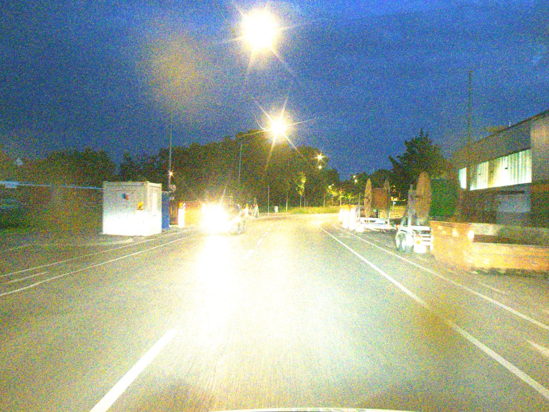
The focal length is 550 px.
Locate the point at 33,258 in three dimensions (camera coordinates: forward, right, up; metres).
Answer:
(16.01, -6.84, -1.42)

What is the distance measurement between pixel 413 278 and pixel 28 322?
778cm

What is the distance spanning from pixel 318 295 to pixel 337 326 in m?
2.37

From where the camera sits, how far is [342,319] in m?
7.53

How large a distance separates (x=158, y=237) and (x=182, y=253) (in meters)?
8.13

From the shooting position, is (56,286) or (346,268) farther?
(346,268)

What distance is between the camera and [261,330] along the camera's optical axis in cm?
693

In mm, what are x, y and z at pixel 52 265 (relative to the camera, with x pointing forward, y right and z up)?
(14362, -5663, -1451)

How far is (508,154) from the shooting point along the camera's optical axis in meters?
43.1

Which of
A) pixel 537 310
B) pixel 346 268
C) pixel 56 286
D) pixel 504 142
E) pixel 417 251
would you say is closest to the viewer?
pixel 537 310

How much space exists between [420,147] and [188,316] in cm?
6213

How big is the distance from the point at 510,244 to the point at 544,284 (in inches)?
57.2

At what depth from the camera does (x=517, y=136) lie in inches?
1600

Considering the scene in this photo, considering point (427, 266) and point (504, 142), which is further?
point (504, 142)

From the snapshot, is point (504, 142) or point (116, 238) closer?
point (116, 238)

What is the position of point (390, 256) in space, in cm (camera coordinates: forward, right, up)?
(1691, 357, -148)

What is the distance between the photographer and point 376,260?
15578 millimetres

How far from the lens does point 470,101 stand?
39.2 meters

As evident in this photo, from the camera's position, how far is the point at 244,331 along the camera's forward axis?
6886 millimetres

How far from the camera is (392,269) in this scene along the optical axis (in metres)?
13.6

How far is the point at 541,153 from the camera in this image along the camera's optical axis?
78.5 feet

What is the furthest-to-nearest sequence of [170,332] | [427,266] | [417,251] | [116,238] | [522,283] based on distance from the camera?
[116,238], [417,251], [427,266], [522,283], [170,332]

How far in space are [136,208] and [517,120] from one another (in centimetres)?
2874
